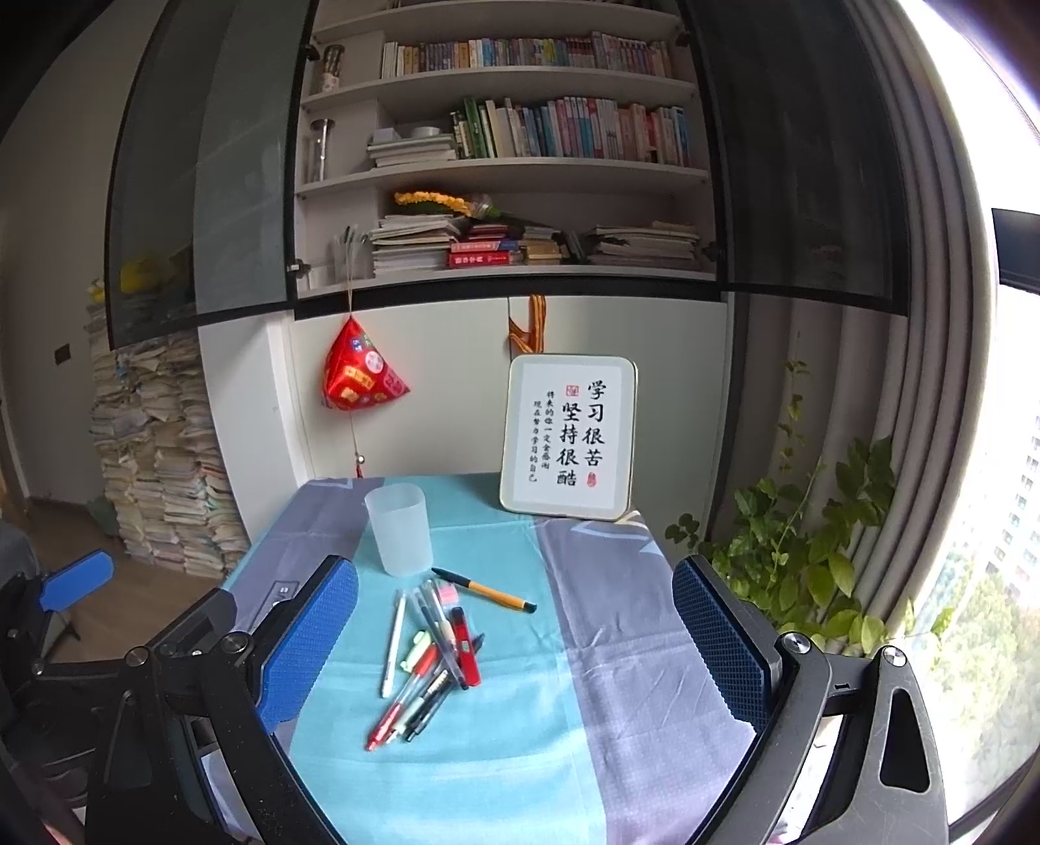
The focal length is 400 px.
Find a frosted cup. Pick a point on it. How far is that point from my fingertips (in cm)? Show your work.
Where the fingertips would meet: pixel (520, 554), depth: about 12.9 cm
Frosted cup: pixel (395, 546), depth: about 44.5 cm
Forward = object depth - fingertip depth = 44.5 - 12.9 = 31.6 cm
Right of the fingertips: about -14.3 cm
Down from the fingertips: about 8.4 cm
Total distance = sqrt(forward^2 + right^2 + down^2) = sqrt(31.6^2 + (-14.3)^2 + 8.4^2) = 35.7 cm
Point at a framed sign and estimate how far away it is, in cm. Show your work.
Location: (572, 406)
Opposite edges: (563, 515), (573, 355)
Apparent size = sqrt((573 - 563)^2 + (515 - 355)^2) = 160 px
Real size: about 24.0 cm
Distance from the camera = focal length * real size / apparent size = 400 * 24.0 / 160 = 60.0 cm
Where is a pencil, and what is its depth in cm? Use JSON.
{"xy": [496, 597], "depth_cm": 41.7}
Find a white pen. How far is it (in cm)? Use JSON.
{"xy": [398, 617], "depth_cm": 38.7}
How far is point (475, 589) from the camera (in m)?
0.428
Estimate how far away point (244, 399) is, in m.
0.802
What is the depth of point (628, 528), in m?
0.542
